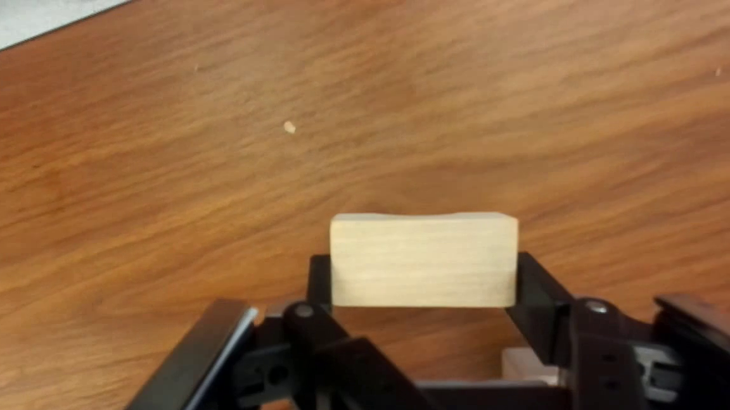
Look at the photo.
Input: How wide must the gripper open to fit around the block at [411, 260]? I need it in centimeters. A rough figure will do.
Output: 3 centimeters
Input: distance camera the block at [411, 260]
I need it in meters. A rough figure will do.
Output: 0.16 meters
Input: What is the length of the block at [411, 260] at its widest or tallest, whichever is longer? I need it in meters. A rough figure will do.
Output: 0.06 meters
